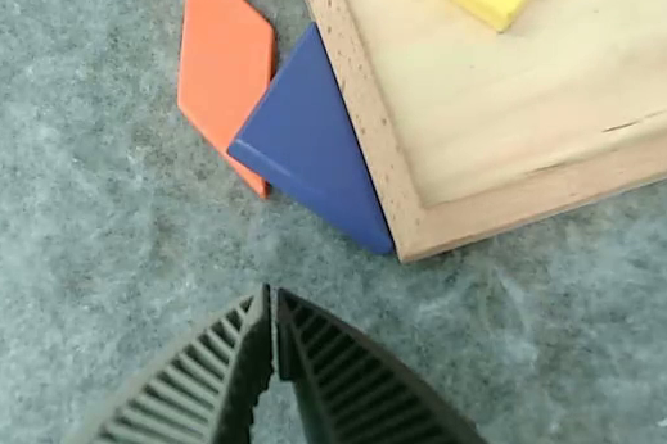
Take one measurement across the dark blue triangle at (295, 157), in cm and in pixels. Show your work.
Real span ≈ 2.4 cm
Edges: (256, 172), (355, 136)
Apparent span = √((355 - 256)² + (172 - 136)²) = 105 px
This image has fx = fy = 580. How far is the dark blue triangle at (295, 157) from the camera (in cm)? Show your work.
Distance = focal length · real span / apparent span = 580 · 2.4 / 105 = 13.3 cm
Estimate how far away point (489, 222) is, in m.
0.13
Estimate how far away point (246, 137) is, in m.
0.14
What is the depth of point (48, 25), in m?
0.15
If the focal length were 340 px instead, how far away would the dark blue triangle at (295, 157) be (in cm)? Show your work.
Distance = focal length · real span / apparent span = 340 · 2.4 / 105 = 7.8 cm
